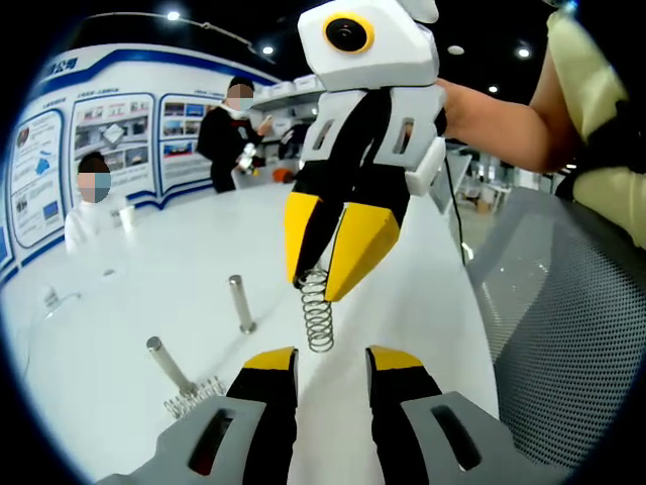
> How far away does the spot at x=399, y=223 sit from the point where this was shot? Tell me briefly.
I'd say 0.10 m.
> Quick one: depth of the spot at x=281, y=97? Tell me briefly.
About 2.11 m.
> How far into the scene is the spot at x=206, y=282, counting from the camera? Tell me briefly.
Roughly 0.26 m.
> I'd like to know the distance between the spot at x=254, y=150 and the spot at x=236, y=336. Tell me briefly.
It comes to 1.57 m.
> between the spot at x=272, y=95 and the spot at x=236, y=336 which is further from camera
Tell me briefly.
I think the spot at x=272, y=95.
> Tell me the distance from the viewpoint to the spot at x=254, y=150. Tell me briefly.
The spot at x=254, y=150 sits about 1.43 m away.
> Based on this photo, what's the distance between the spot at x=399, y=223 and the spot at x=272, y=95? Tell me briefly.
I'd say 2.97 m.
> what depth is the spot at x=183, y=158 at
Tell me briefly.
The spot at x=183, y=158 sits about 1.79 m away.
